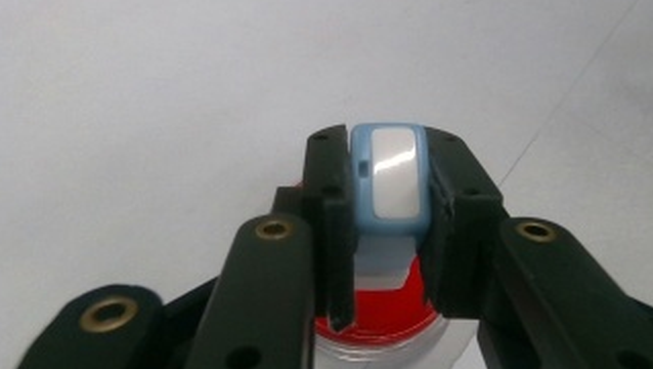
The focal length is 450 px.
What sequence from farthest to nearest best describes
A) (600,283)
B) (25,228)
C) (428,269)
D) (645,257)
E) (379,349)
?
1. (645,257)
2. (25,228)
3. (379,349)
4. (428,269)
5. (600,283)

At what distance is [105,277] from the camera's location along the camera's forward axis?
167 millimetres

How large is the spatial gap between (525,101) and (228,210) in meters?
0.173

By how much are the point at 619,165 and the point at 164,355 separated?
0.244 metres

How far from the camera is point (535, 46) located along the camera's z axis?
27.4 centimetres

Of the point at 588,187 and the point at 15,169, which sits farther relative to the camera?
the point at 588,187

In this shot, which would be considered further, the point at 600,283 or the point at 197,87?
the point at 197,87

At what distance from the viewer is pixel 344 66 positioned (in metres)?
0.244

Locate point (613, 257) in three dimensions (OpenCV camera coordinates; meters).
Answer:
(0.132, 0.033, 0.195)

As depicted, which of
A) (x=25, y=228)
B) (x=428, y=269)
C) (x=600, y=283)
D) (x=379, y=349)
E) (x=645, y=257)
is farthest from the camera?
(x=645, y=257)

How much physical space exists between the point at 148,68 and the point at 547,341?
0.221 metres

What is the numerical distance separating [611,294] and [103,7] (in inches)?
10.62

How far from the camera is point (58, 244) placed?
17.2cm

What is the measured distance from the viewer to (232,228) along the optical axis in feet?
0.604

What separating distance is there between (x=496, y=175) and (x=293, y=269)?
0.171m

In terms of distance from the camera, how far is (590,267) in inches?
2.62

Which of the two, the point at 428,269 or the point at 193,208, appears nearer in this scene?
the point at 428,269

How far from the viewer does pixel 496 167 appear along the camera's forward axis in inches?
8.52

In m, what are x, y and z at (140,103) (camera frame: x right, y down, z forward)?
(-0.087, -0.038, 0.214)

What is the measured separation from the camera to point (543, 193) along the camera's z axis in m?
0.211

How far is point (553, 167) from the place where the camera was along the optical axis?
221 mm

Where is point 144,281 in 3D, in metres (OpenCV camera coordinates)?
(-0.068, 0.037, 0.168)

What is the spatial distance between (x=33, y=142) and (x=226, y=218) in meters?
0.090
